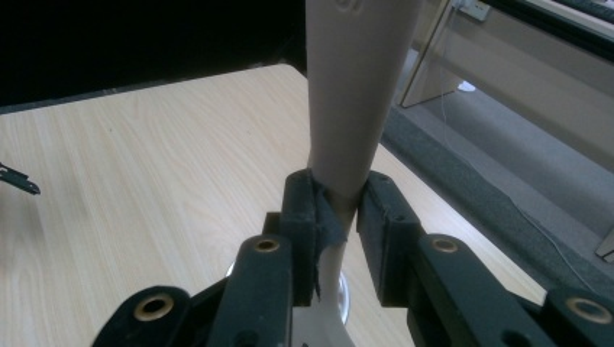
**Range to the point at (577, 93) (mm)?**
1364mm

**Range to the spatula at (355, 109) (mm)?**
74mm

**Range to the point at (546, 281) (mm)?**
1381mm

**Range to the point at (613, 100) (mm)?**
1284mm

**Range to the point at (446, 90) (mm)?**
2297mm

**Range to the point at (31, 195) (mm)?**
391mm

